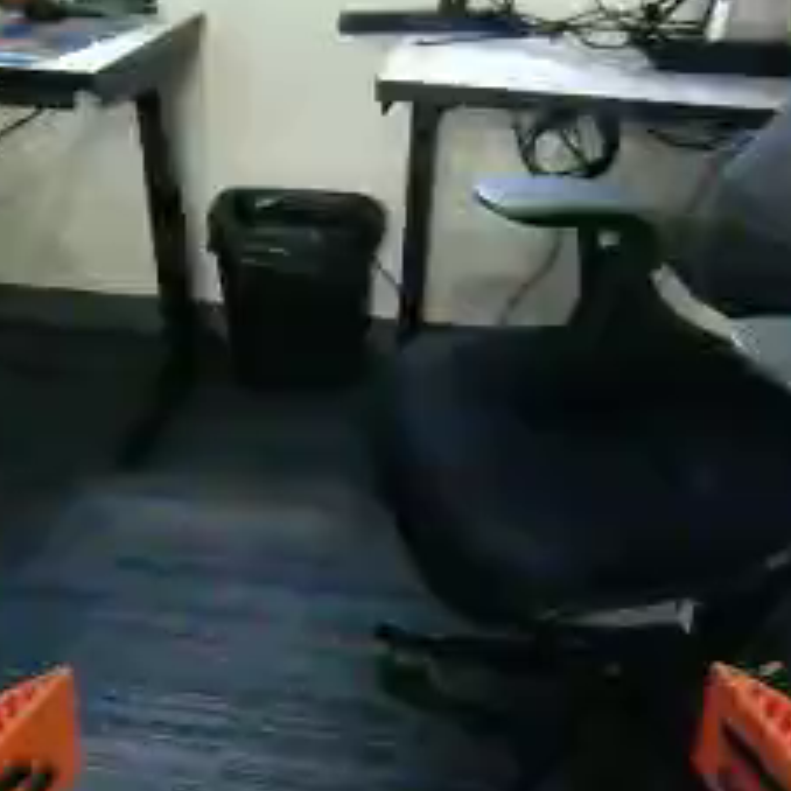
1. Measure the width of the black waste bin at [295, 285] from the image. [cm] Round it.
33 centimeters, roughly.
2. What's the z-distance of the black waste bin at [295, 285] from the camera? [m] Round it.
Estimated at 1.84 meters.
